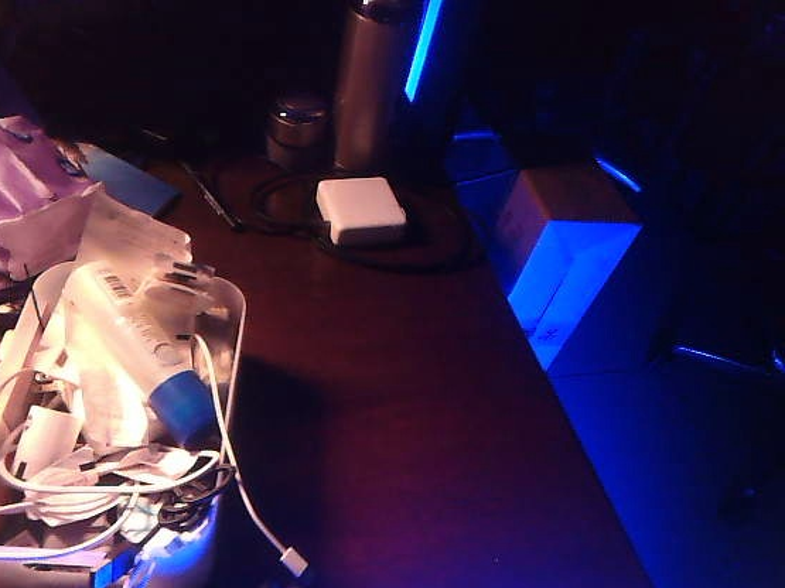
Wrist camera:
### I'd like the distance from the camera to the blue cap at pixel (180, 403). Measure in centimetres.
around 43.0 centimetres

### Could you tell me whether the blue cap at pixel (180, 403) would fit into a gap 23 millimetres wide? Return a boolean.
false

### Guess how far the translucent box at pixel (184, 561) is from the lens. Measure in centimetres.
around 37.3 centimetres

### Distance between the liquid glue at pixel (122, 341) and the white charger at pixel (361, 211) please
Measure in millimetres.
around 308 millimetres

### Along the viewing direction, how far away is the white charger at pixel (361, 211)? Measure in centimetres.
around 66.3 centimetres

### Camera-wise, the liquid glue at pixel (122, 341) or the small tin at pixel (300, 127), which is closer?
the liquid glue

